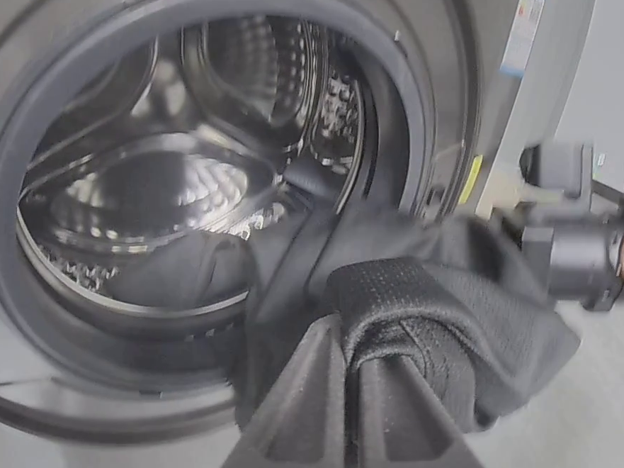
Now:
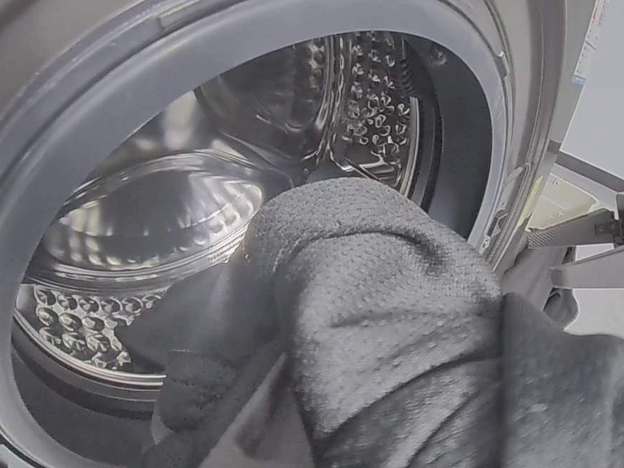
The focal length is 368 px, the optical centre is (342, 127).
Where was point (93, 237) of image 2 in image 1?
[95, 209]
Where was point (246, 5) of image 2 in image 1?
out of view
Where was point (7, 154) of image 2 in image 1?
[42, 72]
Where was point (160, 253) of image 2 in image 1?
[153, 229]
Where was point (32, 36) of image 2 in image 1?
[61, 12]
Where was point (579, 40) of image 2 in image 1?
[503, 34]
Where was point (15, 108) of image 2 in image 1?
[49, 48]
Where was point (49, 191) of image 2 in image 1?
[62, 96]
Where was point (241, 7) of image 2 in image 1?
out of view
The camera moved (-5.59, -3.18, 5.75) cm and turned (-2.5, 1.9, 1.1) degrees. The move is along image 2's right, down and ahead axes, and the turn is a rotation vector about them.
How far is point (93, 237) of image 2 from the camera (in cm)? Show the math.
Same point in image 1: (95, 209)
Lens distortion: too large to triangulate
Depth ≈ 38.3 cm
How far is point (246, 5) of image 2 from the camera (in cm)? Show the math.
Same point in image 1: out of view, so can't triangulate
Depth ≈ 8.8 cm
